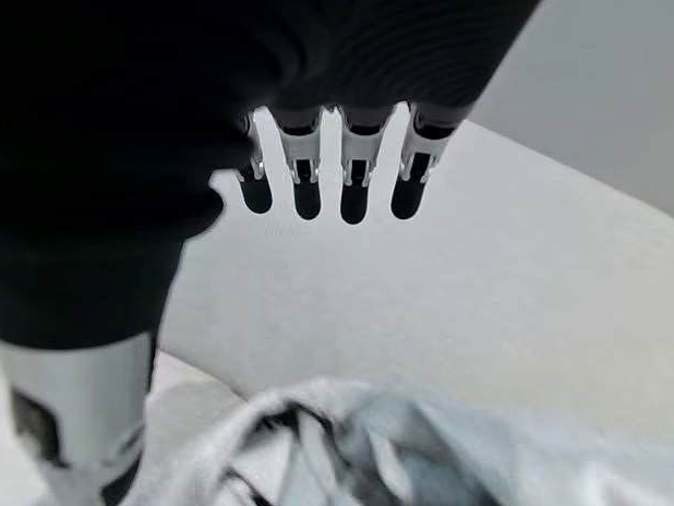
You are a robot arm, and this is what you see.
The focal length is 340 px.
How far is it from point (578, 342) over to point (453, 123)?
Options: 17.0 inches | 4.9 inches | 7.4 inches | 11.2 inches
11.2 inches
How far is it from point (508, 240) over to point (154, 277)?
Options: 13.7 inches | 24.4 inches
13.7 inches
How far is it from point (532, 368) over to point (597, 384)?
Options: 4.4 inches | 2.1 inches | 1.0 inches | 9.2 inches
2.1 inches
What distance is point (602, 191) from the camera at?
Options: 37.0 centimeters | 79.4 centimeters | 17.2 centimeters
37.0 centimeters
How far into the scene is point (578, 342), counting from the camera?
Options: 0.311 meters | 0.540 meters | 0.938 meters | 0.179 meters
0.311 meters
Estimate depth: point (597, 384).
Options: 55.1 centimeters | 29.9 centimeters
29.9 centimeters
